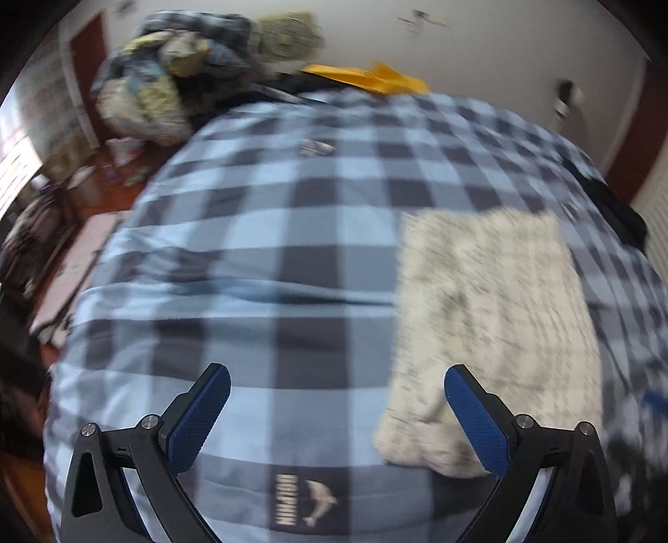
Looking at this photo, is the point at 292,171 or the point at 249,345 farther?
the point at 292,171

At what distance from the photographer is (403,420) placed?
0.630ft

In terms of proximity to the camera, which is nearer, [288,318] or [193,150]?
[288,318]

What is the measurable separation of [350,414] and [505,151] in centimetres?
70.7

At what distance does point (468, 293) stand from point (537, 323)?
104mm

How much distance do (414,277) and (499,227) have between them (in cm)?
18.9

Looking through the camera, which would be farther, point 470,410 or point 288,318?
point 288,318

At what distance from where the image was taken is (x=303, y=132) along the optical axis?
18.98 inches

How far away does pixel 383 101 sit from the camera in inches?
23.43

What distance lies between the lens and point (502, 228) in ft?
1.067

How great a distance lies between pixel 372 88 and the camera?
62.3 centimetres

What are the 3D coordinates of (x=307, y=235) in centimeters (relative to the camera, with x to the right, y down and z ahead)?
(-3.7, -6.4, 30.5)

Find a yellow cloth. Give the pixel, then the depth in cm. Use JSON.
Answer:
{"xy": [367, 79], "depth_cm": 61.2}

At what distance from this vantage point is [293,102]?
606 millimetres

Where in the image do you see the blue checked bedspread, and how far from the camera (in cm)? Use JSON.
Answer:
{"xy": [259, 259], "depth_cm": 28.2}

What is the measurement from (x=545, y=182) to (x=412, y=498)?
27.54 inches

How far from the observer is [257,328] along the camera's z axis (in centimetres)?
24.0

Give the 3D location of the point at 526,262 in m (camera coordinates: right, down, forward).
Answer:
(0.265, -0.038, 0.290)

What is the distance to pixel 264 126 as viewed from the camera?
1.687ft

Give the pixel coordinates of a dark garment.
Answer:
[618,209]
